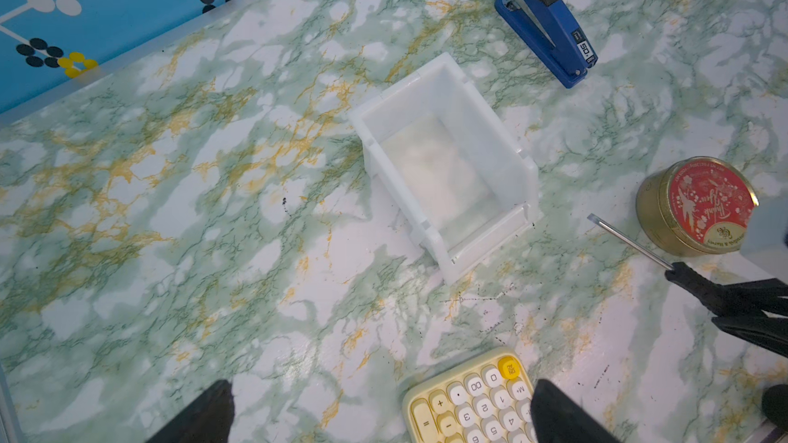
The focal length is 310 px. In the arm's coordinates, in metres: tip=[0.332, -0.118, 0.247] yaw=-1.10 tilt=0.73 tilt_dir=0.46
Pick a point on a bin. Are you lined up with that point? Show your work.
Bin: pixel (445, 160)
Going straight down, the gripper lands at: (371, 336)
Gap right in the image: about 0.085 m
Gap up in the image: about 0.183 m
Image right, in the arm's axes = (cos(yaw), sin(yaw)) = (cos(-1.10), sin(-1.10)) = (0.454, -0.891)
Image up, in the arm's axes = (-sin(yaw), cos(yaw)) = (0.891, 0.454)
Move = gap right * image right + gap up * image up = 0.085 * (0.454, -0.891) + 0.183 * (0.891, 0.454) = (0.202, 0.007) m
Target = tip + move = (0.332, -0.118) + (0.202, 0.007) = (0.534, -0.111) m
Distance to move = sqrt(0.202^2 + 0.007^2) = 0.202 m
Lined up (within 0.02 m)? 0.202 >= 0.02, so no
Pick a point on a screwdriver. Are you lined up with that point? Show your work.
Screwdriver: pixel (634, 245)
Going straight down, the gripper lands at: (371, 336)
Gap right in the image: about 0.293 m
Gap up in the image: about 0.086 m
Image right, in the arm's axes = (cos(yaw), sin(yaw)) = (cos(-1.10), sin(-1.10)) = (0.454, -0.891)
Image up, in the arm's axes = (-sin(yaw), cos(yaw)) = (0.891, 0.454)
Move = gap right * image right + gap up * image up = 0.293 * (0.454, -0.891) + 0.086 * (0.891, 0.454) = (0.210, -0.222) m
Target = tip + move = (0.332, -0.118) + (0.210, -0.222) = (0.542, -0.340) m
Distance to move = sqrt(0.210^2 + (-0.222)^2) = 0.306 m
Lined up (within 0.02 m)? 0.306 >= 0.02, so no
